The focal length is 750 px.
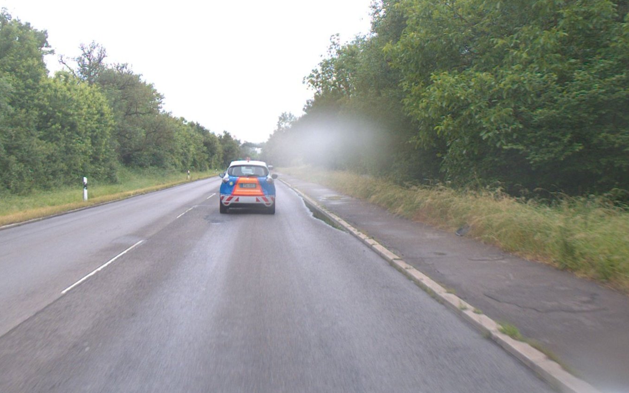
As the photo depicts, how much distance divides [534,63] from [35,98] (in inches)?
1277

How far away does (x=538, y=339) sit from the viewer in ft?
20.5

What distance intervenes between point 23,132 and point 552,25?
2473 cm

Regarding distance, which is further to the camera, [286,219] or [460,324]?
[286,219]

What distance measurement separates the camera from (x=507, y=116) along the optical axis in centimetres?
1615

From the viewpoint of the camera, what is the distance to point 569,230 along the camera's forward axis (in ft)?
33.9

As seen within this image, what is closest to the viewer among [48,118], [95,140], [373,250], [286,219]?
[373,250]

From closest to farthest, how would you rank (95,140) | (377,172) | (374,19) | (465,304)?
(465,304) < (374,19) < (377,172) < (95,140)

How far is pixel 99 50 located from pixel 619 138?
51.8m

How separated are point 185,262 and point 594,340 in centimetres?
641

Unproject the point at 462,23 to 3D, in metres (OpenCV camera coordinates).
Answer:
(3.81, -4.27, 19.47)

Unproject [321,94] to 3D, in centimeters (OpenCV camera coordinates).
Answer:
(71, -1005, 7738)

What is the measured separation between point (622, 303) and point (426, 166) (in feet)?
58.6

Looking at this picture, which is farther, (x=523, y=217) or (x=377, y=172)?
(x=377, y=172)

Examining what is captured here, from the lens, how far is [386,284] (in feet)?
31.2

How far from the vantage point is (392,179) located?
25.7 meters

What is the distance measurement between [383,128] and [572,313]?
20932mm

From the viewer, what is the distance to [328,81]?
6858 cm

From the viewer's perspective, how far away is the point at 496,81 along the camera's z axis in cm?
1725

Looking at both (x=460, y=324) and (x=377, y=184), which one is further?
(x=377, y=184)

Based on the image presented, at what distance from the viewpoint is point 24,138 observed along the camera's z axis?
33558mm

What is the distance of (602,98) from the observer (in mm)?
15790

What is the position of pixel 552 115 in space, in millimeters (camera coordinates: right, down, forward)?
(4744, -1553, 15223)
